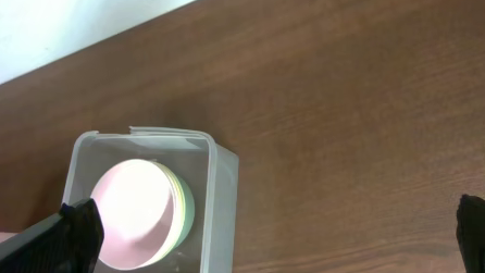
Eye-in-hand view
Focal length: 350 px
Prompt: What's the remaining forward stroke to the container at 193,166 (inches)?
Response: 12.3 inches

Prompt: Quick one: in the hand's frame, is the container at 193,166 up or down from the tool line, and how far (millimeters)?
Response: Down by 219 millimeters

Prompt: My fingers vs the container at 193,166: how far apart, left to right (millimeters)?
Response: Left by 106 millimeters

